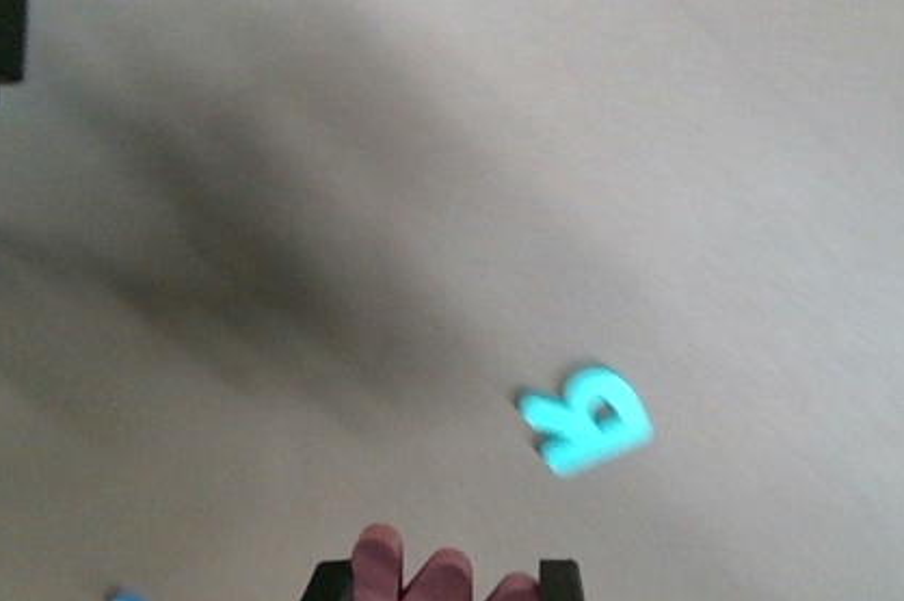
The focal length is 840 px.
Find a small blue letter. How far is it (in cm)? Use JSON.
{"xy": [600, 422], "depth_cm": 26.4}
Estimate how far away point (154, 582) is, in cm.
28.3
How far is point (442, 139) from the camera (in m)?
0.256
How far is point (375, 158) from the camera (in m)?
0.257
